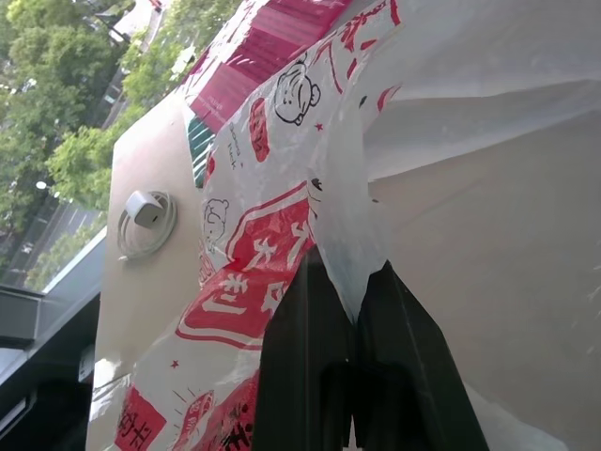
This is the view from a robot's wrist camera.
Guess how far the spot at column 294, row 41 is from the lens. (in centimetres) Around 25.6 cm.
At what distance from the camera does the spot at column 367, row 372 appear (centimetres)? It's roughly 6.0 cm from the lens.
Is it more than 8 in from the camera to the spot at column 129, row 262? yep
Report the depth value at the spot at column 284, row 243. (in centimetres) Its depth is about 13.1 cm.
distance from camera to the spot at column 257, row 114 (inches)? That's 5.5 in.
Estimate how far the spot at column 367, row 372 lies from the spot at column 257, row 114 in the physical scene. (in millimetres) I'd say 106 mm.
